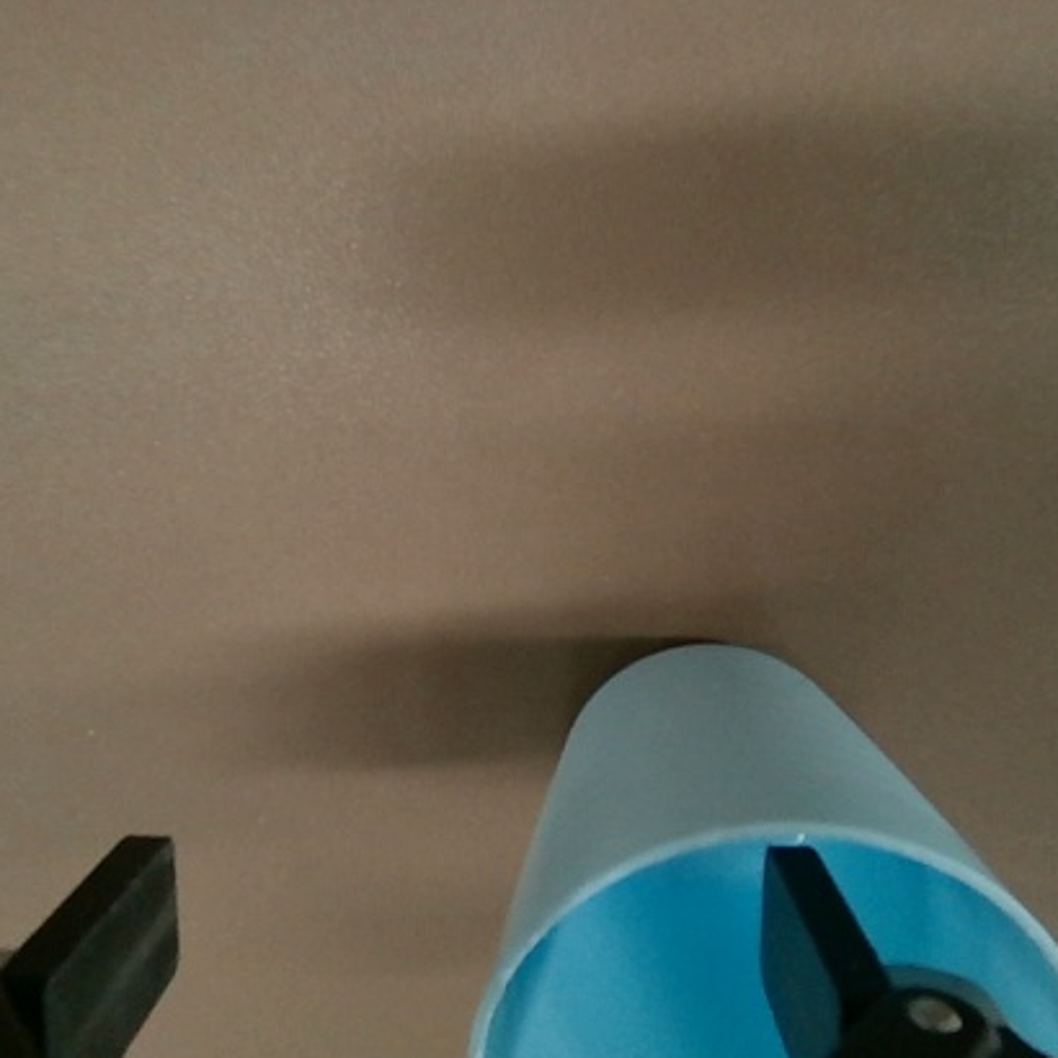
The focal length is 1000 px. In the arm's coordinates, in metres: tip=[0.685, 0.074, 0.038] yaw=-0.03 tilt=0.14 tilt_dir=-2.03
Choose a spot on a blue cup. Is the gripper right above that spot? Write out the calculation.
Blue cup: at (625, 1012)
Spot straight below the gripper: (496, 774)
Gap right in the image ≈ 0.026 m
Gap up in the image ≈ -0.025 m
Image right, in the arm's axes = (cos(yaw), sin(yaw)) = (cos(-0.03), sin(-0.03)) = (1.000, -0.030)
Image up, in the arm's axes = (-sin(yaw), cos(yaw)) = (0.030, 1.000)
Move = gap right * image right + gap up * image up = 0.026 * (1.000, -0.030) + (-0.025) * (0.030, 1.000) = (0.025, -0.026) m
Target = tip + move = (0.685, 0.074) + (0.025, -0.026) = (0.710, 0.048) m
Length of the move = sqrt(0.025^2 + (-0.026)^2) = 0.036 m
Lined up (within 0.02 m)? 0.036 >= 0.02, so no
